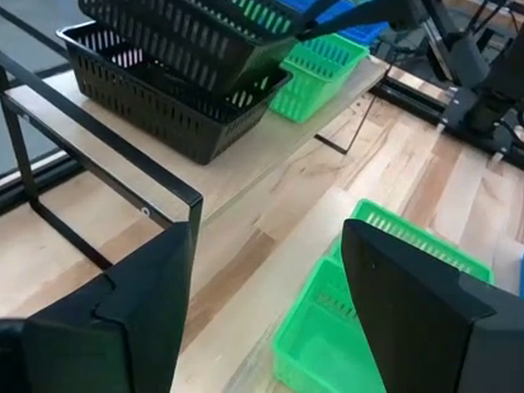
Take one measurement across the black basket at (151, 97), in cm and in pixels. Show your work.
Actual size ≈ 14.9 cm
Edge pixels: (75, 75), (258, 120)
Size in the image = √((258 − 75)² + (120 − 75)²) = 188 px
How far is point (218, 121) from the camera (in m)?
0.274
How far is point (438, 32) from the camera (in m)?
0.288
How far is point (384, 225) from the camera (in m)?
0.464
